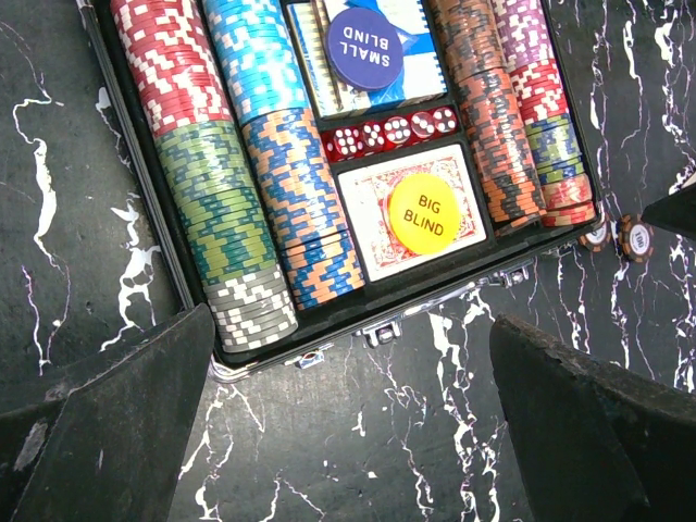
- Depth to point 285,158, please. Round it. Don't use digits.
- Twenty-four centimetres.
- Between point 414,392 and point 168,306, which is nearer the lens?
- Point 168,306.
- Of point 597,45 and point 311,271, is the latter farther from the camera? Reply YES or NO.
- NO.
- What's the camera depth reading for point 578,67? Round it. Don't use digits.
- Thirty-nine centimetres.
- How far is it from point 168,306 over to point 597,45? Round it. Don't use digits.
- Forty-one centimetres.
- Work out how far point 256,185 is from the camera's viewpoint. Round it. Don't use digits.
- Twenty-five centimetres.
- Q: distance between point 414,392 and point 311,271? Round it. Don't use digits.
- Thirteen centimetres.
